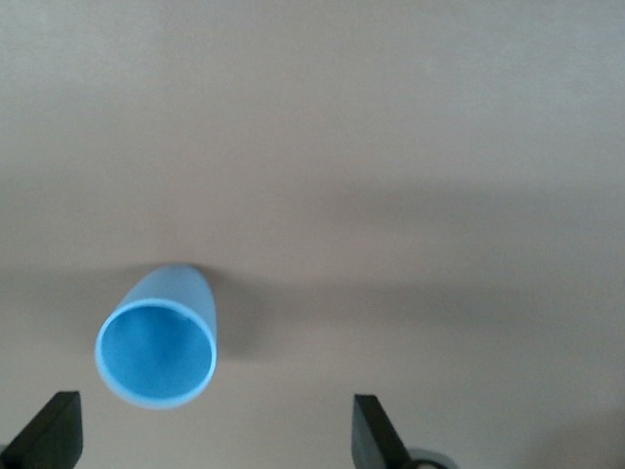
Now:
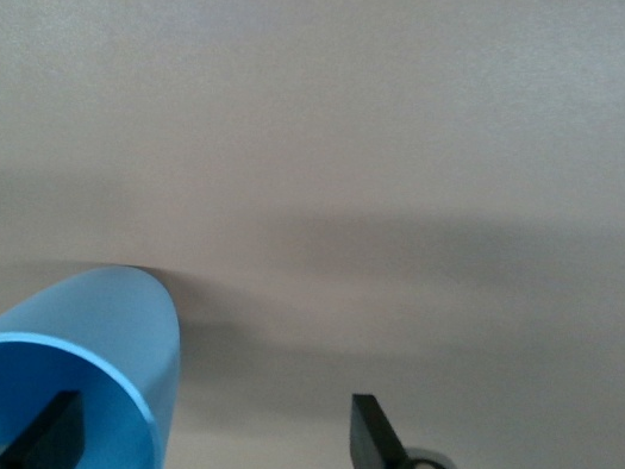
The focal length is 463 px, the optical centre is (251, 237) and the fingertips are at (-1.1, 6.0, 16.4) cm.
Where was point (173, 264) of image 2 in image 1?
[217, 257]
